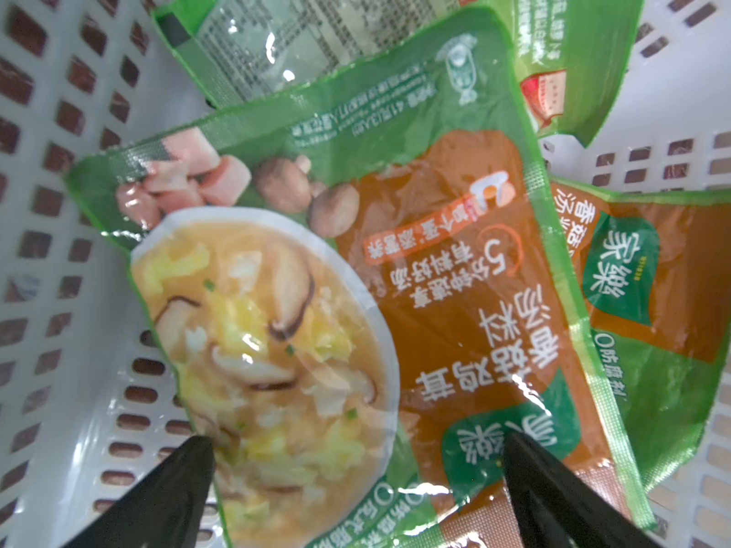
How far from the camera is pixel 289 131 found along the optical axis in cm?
8.5

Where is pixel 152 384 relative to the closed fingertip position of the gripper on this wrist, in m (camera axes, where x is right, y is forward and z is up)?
(-0.076, 0.015, 0.012)

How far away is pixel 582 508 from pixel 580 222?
0.118 meters

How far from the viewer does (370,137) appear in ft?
0.280

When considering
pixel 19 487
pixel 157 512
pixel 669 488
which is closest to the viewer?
pixel 157 512

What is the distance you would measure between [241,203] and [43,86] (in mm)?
48

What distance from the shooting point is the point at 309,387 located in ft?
0.282

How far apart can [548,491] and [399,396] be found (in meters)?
0.041

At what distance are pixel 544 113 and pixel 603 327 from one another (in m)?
0.097

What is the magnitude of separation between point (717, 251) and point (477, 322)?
11.2 centimetres

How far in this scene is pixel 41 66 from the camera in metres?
0.067

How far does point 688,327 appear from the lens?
12.3 centimetres

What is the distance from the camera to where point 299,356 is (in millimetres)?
85

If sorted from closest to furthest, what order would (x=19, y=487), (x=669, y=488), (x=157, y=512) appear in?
(x=157, y=512) < (x=19, y=487) < (x=669, y=488)

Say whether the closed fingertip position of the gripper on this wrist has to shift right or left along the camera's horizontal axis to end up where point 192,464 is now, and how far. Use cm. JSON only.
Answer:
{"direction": "left", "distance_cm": 4.4}

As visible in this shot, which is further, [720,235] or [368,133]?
[720,235]

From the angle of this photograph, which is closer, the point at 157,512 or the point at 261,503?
the point at 157,512

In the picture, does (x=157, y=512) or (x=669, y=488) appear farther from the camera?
(x=669, y=488)

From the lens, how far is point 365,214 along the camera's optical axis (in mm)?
86

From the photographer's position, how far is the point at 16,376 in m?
0.079

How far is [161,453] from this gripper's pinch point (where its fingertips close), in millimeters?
77

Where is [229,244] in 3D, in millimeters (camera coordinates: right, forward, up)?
(-37, 82, 7)

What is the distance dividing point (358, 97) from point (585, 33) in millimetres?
98

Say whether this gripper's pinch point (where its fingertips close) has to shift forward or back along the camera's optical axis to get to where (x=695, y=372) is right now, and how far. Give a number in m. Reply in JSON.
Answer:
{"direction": "forward", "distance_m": 0.024}

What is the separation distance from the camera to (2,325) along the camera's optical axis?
0.073 m

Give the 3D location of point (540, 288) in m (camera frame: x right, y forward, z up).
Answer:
(0.049, 0.088, -0.004)

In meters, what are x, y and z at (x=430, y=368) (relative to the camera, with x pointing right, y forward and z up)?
(0.018, 0.089, -0.026)
